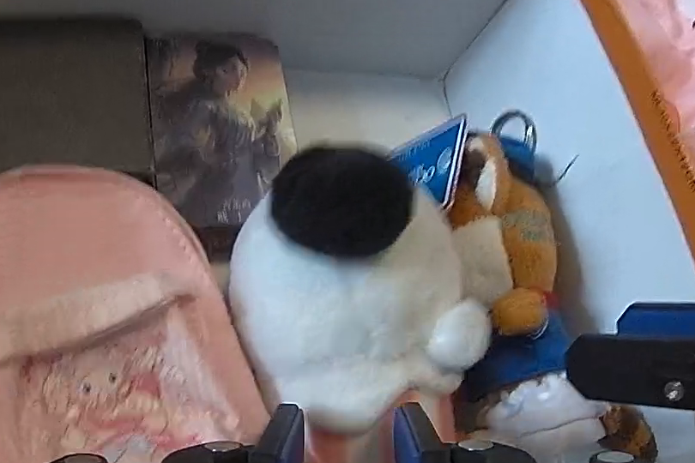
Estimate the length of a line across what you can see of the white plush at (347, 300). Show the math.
Real span: about 6.8 cm
Endpoints: (246, 345), (456, 253)
Apparent span = sqrt((456 - 246)^2 + (345 - 253)^2) = 229 px
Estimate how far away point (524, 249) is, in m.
0.223
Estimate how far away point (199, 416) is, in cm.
16.0
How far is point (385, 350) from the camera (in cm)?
17.6
